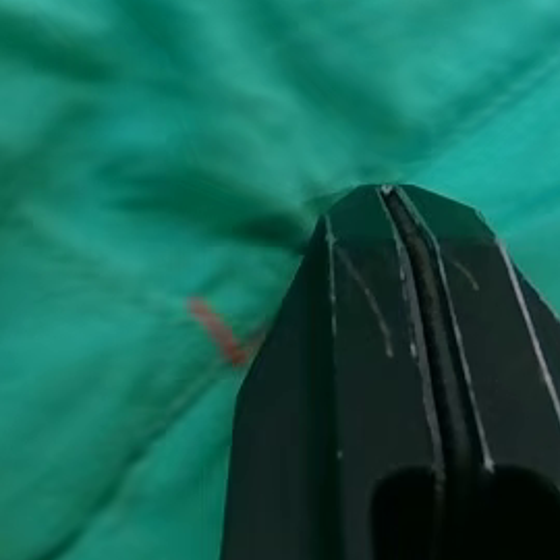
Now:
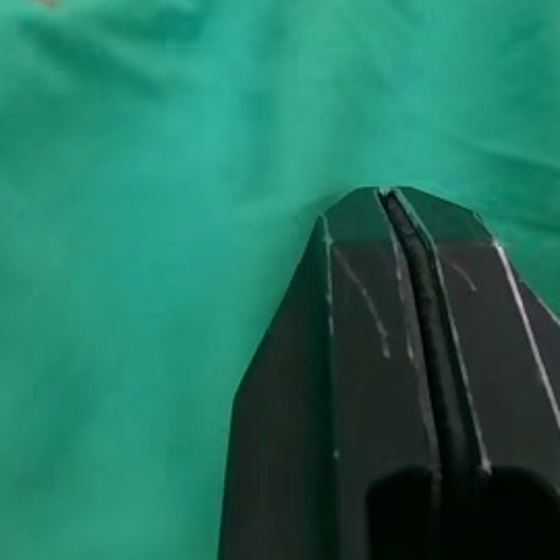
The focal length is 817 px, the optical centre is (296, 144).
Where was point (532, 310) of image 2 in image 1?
on the gripper
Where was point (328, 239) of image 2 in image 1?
on the gripper
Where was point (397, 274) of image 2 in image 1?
on the gripper
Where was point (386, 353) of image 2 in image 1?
on the gripper
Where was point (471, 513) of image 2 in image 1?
on the gripper
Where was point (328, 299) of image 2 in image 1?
on the gripper
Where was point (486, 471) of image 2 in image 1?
on the gripper
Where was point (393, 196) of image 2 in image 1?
on the gripper
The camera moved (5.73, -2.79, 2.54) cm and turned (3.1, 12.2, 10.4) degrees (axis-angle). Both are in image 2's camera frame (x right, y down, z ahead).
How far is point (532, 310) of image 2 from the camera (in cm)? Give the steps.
Match in image 1: it moves with the camera, so can't triangulate
Estimated depth: about 6.8 cm
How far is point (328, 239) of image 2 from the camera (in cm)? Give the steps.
Match in image 1: it moves with the camera, so can't triangulate
Estimated depth: about 7.5 cm
